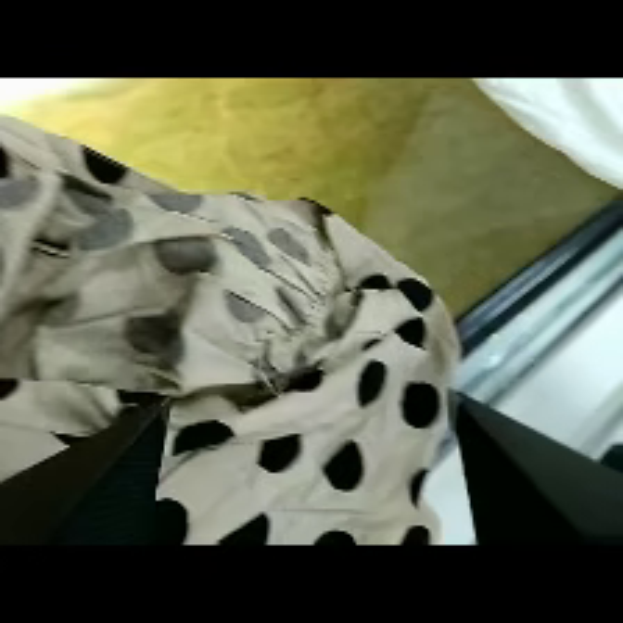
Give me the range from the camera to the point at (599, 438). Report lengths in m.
0.550
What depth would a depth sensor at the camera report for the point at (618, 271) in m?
0.590
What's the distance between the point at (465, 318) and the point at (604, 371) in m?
0.157
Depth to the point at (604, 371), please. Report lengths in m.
0.569
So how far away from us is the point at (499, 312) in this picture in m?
0.520
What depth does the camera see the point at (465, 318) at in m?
0.504
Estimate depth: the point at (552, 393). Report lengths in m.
0.535
